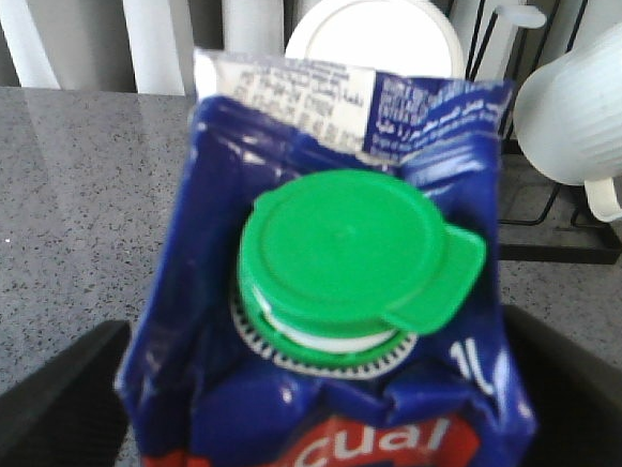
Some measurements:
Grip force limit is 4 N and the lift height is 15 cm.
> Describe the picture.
A blue plastic package with a green flip cap is held up close over a speckled grey counter, with white dishware on a black rack behind it.
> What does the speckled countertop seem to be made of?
It looks like grey speckled stone, such as granite.
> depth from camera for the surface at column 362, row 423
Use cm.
7.8
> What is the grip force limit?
4 N
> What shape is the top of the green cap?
It is round, with a small tab sticking out on one side.
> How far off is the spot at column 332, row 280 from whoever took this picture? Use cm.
7.1
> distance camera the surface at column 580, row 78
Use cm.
26.2
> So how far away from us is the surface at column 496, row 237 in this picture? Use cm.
8.1
